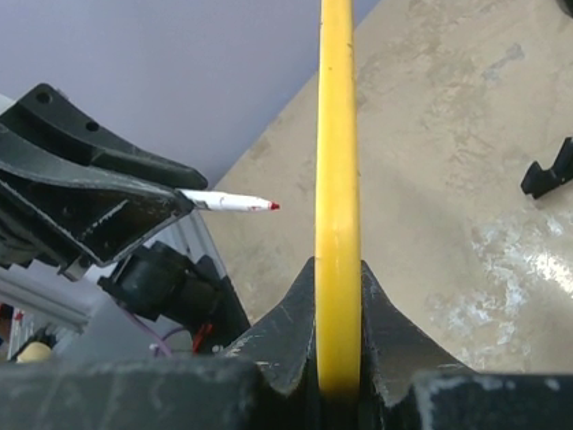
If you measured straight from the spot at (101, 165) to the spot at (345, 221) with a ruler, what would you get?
Approx. 266 millimetres.

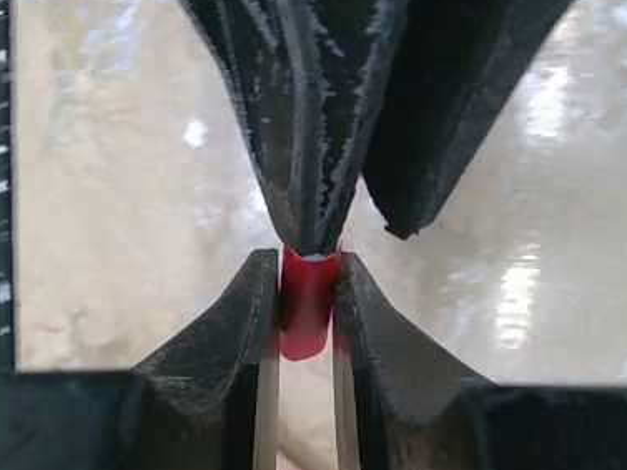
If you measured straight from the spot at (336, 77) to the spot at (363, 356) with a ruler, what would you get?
Approx. 43 millimetres.

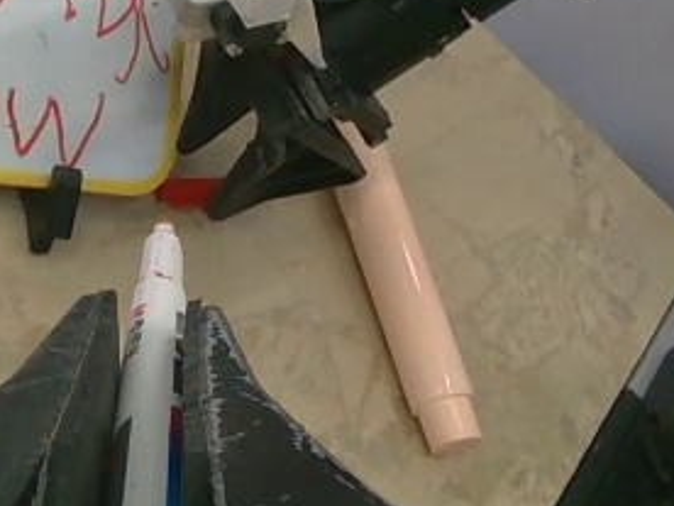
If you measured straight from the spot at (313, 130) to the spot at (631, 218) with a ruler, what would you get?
Approx. 399 millimetres.

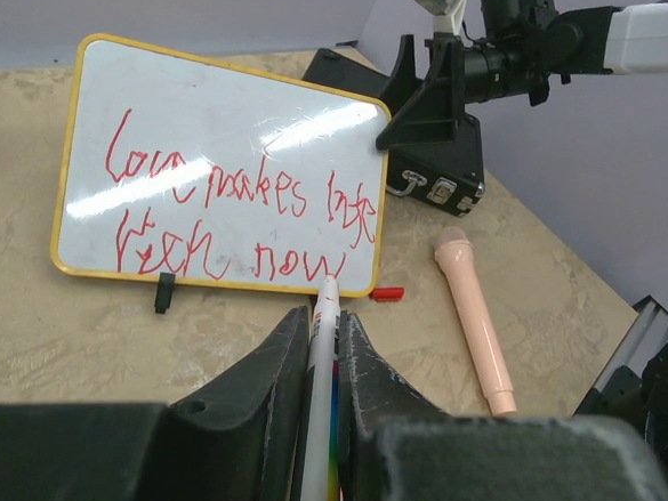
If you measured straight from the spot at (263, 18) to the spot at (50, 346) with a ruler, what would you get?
Approx. 614 millimetres.

